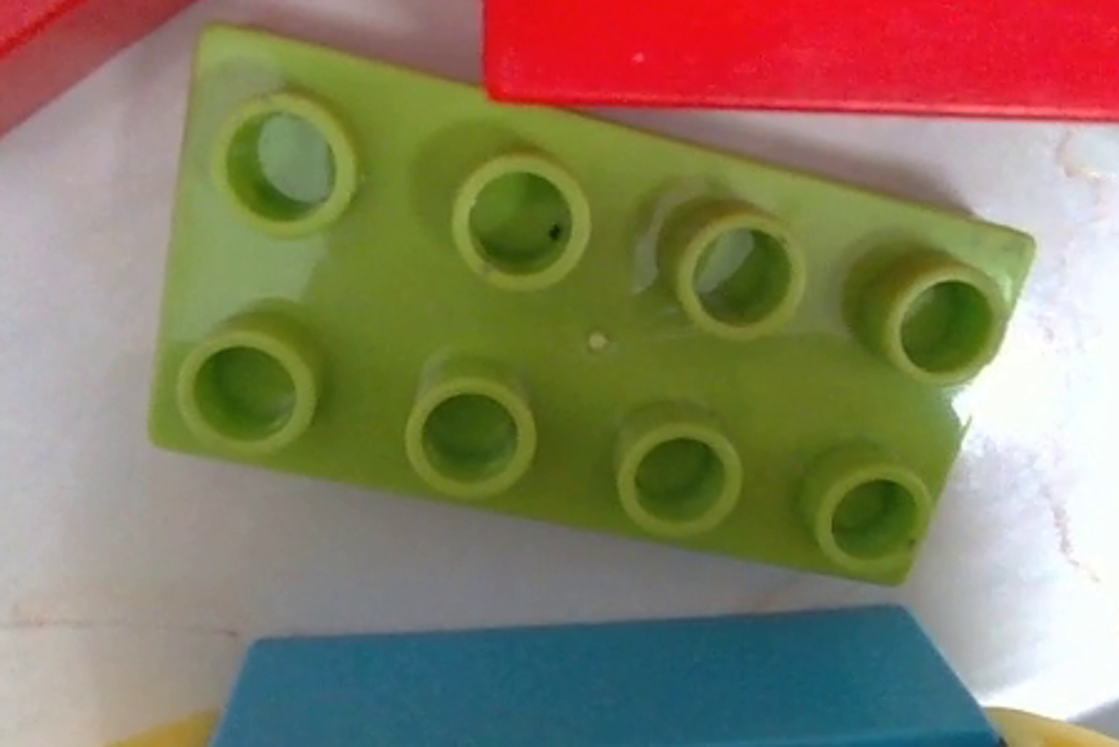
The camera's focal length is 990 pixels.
Cutting away the image from the bottom up, is the blue lego @ <588, 740> gone before the lime lego @ <588, 366>?
yes

If the picture loses rows of pixels from its top, does the lime lego @ <588, 366> outlast the blue lego @ <588, 740>?
no

